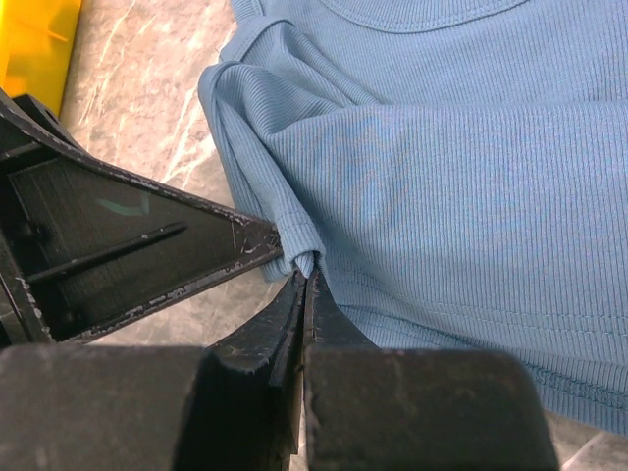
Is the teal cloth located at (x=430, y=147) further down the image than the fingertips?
no

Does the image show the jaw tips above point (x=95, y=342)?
yes

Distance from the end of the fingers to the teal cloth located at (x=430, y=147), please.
0.070 m

